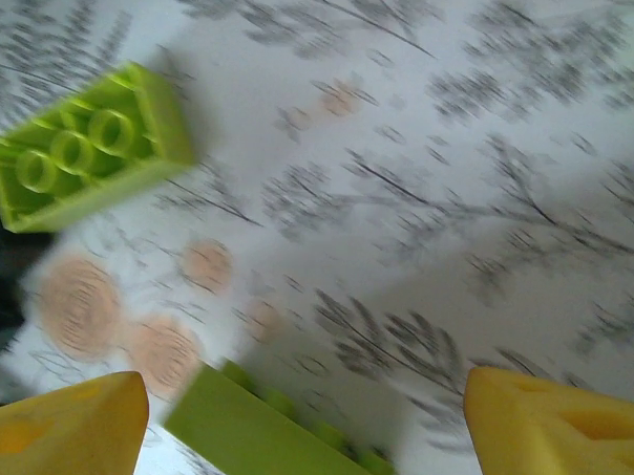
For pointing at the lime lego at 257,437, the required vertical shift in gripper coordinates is down.
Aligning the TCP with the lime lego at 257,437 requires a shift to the left.
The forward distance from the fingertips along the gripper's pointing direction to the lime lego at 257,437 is 1 cm.
